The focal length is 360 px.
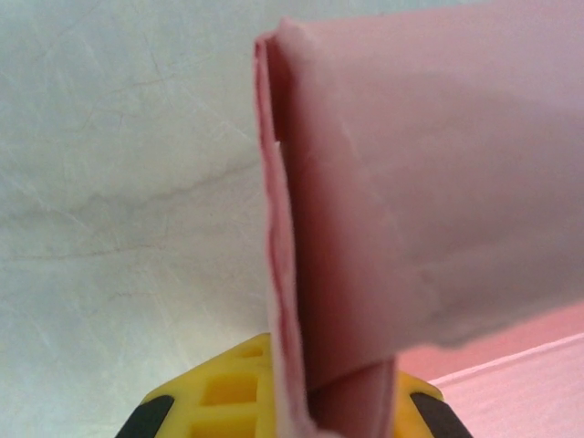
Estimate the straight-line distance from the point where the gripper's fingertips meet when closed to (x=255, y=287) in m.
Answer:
0.045

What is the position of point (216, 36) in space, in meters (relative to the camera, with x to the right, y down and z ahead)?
(-0.026, -0.067, 0.130)

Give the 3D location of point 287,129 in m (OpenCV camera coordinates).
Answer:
(0.000, -0.034, 0.135)

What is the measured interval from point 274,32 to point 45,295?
4.83 inches

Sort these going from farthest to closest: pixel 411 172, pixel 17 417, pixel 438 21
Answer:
pixel 438 21, pixel 411 172, pixel 17 417

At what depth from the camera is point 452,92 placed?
0.162 m

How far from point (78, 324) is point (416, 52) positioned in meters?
0.175

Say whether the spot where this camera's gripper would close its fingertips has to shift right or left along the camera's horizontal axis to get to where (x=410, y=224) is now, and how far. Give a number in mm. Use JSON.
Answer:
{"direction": "right", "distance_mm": 44}

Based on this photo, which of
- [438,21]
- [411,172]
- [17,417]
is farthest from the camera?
[438,21]

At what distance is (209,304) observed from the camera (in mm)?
128

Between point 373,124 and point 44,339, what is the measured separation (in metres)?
0.139

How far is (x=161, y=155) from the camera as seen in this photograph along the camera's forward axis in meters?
0.122

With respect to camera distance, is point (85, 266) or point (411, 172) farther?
point (411, 172)

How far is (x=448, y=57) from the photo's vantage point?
168 mm

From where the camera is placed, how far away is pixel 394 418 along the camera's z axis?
56 millimetres

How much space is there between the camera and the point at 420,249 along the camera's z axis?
126 millimetres

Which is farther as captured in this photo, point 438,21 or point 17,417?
point 438,21

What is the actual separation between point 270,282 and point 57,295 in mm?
70

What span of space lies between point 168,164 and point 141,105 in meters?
0.021

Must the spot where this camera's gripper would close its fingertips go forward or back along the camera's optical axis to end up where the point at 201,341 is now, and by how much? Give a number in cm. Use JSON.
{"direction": "forward", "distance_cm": 3.4}

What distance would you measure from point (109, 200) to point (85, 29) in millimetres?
55

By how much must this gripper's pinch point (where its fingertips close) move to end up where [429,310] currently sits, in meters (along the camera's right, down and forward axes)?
(0.048, -0.004, 0.028)

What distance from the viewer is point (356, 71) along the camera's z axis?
6.01 inches

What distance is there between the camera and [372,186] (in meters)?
0.131

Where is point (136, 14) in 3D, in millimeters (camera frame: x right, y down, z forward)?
(-51, -69, 120)

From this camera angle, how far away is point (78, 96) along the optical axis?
0.371 ft
